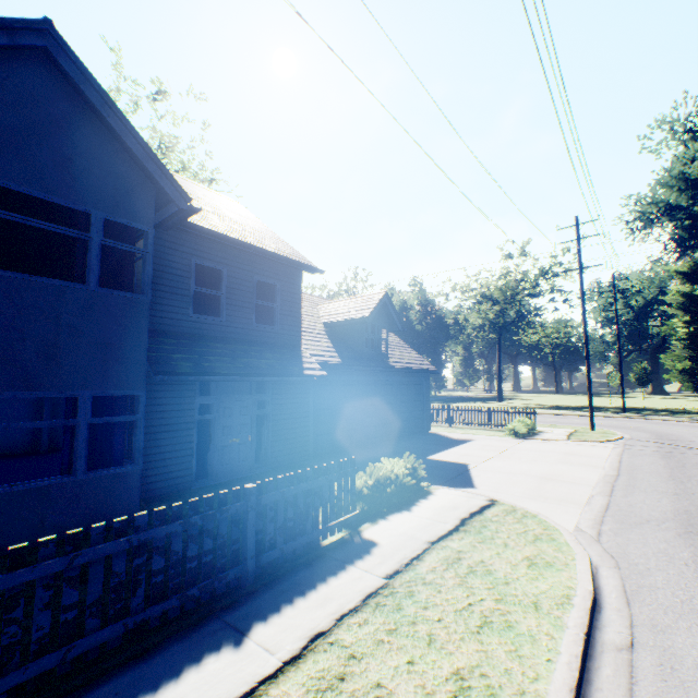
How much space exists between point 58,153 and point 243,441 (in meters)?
7.80

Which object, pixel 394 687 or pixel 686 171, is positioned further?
pixel 686 171

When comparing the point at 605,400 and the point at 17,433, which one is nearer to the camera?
the point at 17,433

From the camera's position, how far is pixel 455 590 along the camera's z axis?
4.34m

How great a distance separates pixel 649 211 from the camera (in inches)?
1585

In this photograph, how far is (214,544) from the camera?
586 centimetres

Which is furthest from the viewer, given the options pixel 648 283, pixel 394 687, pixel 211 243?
pixel 648 283

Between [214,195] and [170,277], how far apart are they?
25.5 ft

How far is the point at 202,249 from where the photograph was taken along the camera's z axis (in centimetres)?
973

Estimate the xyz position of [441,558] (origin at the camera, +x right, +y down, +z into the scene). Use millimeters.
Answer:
(1353, 3083, 5125)

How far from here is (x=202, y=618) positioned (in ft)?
12.6

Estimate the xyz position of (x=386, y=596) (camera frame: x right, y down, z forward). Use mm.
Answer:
(457, 2997, 4234)

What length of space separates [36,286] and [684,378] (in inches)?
2849

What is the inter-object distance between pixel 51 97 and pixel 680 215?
178 feet

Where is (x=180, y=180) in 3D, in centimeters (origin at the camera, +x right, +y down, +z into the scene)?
(-673, -673, 1393)

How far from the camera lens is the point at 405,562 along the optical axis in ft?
16.6

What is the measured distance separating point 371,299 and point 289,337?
18.4 ft

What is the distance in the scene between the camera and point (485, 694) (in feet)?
9.48

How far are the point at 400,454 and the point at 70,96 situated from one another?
1318cm

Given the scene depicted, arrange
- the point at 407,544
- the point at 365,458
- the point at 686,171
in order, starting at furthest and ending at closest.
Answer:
the point at 686,171, the point at 365,458, the point at 407,544

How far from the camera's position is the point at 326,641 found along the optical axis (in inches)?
137

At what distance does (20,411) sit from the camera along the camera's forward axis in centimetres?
1393

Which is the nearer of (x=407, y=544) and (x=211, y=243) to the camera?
(x=407, y=544)
